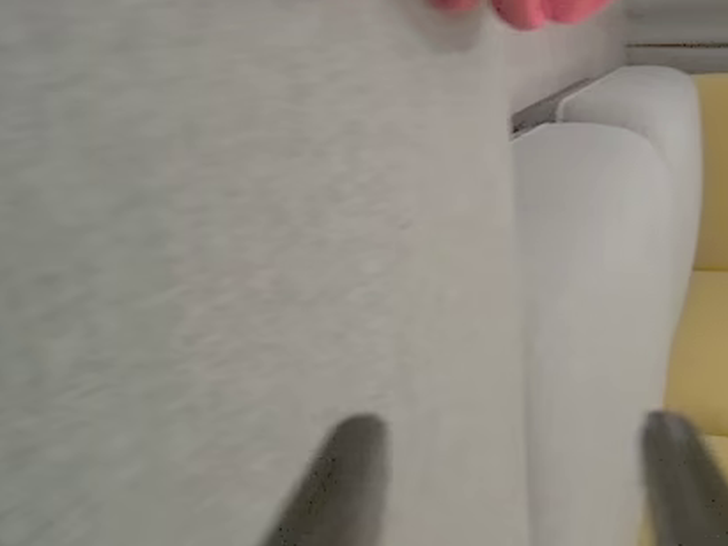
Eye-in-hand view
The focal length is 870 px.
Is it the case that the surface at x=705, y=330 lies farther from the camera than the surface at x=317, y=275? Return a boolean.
true
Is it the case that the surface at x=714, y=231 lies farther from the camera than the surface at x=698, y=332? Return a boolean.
true
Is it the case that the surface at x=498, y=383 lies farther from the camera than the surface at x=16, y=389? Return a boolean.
true
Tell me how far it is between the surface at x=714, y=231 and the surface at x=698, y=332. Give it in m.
Just about 0.679m.
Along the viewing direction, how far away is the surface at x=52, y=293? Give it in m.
I'd say 0.130m.
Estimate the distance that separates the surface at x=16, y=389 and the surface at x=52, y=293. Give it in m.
The distance is about 0.014m.
